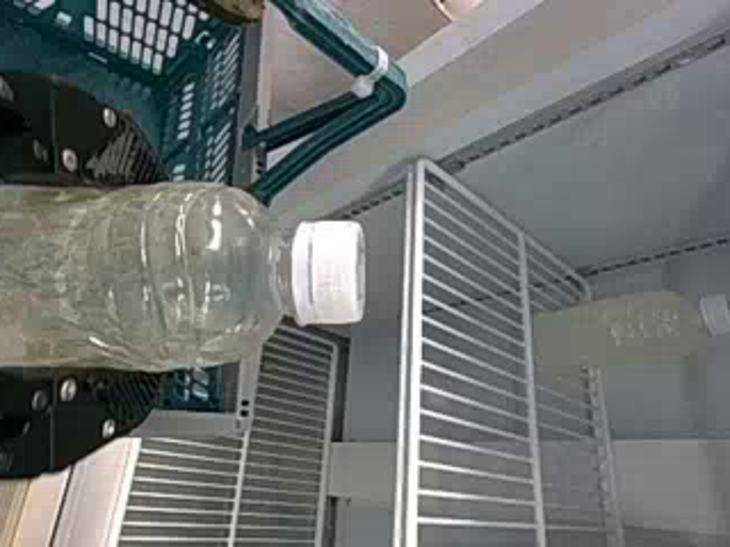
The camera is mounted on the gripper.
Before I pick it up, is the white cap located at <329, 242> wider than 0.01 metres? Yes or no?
Yes.
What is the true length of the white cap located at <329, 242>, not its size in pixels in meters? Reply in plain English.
Roughly 0.029 metres.
